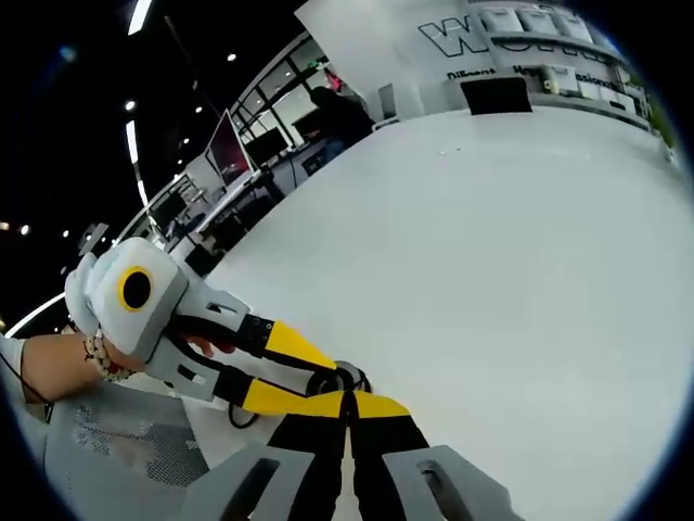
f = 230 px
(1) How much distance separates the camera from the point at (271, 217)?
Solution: 55.1 cm
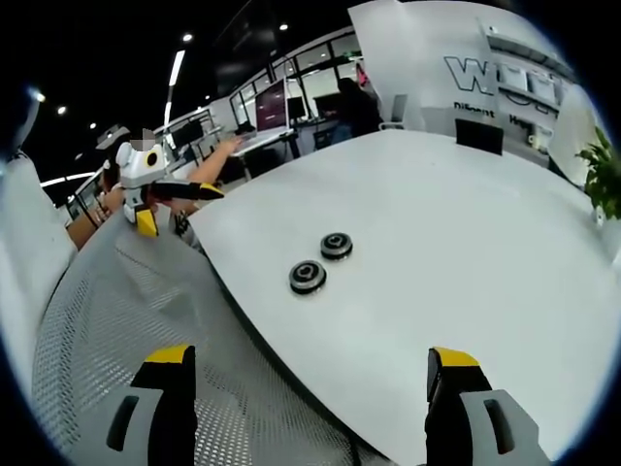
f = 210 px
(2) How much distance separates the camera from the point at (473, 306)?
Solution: 16.6 cm
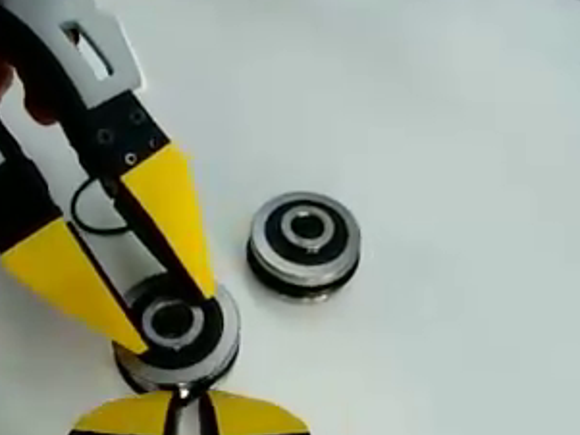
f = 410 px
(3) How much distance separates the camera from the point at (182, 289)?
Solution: 12.7 cm
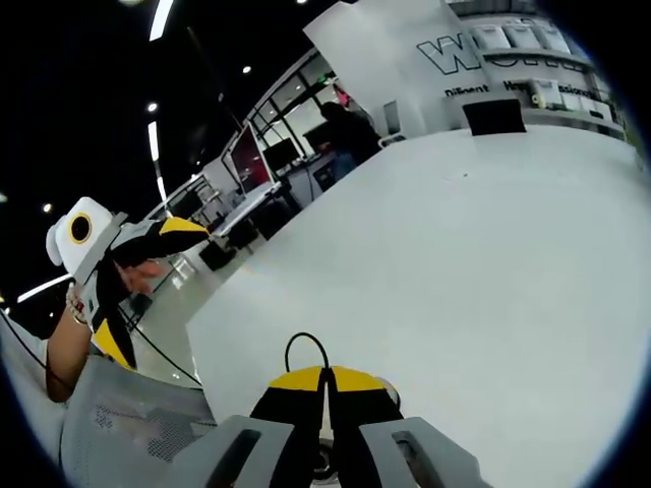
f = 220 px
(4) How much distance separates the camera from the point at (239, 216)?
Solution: 61.8 cm
